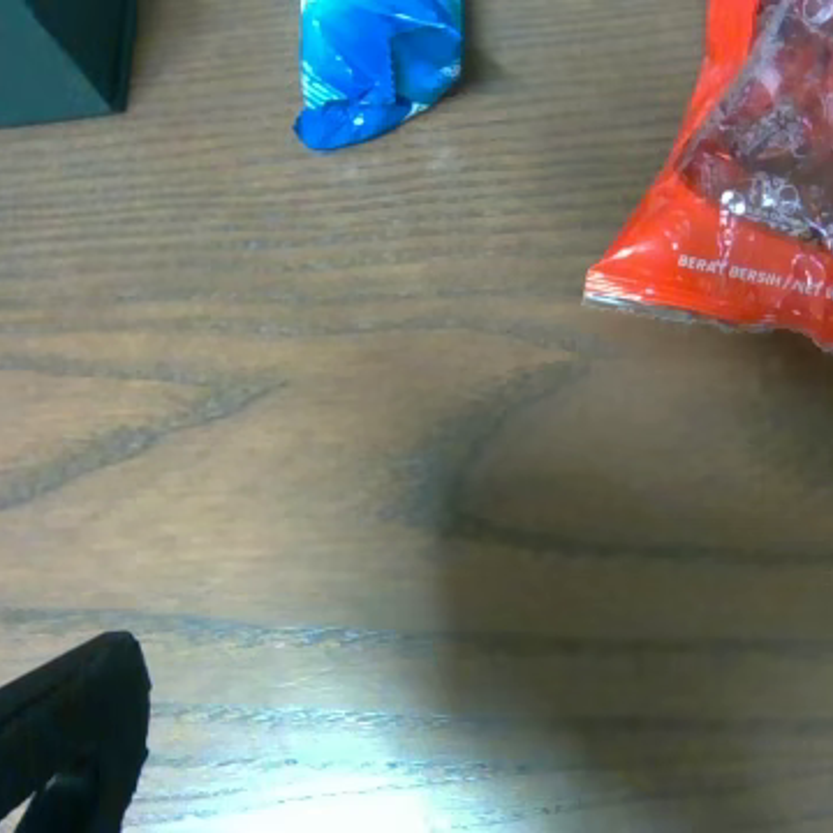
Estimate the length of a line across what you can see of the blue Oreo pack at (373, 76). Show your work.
Real size ≈ 4.4 cm
Endpoints: (301, 76), (461, 76)
Size in the image = 461 - 301 = 160 px
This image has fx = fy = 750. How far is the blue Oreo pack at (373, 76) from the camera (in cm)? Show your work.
Depth = focal length · real size / size in the image = 750 · 4.4 / 160 = 20.6 cm
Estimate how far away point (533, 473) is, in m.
0.185
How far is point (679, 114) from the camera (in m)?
0.212
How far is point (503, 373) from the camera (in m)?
0.193
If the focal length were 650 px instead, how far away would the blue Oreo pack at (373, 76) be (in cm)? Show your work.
Depth = focal length · real size / size in the image = 650 · 4.4 / 160 = 17.9 cm
